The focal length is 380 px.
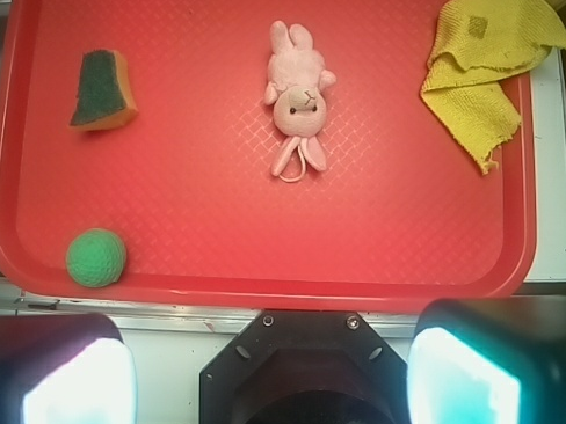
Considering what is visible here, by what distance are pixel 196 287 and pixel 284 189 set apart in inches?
3.83

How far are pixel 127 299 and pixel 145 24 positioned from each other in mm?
215

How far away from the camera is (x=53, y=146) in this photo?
282 millimetres

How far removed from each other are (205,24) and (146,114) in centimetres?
8.6

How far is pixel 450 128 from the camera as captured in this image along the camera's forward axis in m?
0.30

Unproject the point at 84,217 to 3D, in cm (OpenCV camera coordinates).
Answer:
(-15.1, 0.4, 28.1)

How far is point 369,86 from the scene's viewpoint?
0.30m

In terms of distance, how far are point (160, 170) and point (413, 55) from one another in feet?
0.72

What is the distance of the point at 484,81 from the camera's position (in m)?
0.29

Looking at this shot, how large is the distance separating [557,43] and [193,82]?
27.9 centimetres

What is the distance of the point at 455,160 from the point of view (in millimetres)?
300

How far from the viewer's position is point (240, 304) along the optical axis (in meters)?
0.27

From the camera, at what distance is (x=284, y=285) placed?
283mm

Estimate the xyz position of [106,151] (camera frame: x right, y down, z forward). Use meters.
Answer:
(-0.136, -0.047, 0.285)

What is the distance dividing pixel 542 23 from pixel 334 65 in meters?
0.16

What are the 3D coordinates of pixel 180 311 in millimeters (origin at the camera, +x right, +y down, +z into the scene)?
(-76, 74, 282)

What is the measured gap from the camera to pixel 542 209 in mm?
303

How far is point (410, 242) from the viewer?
294mm
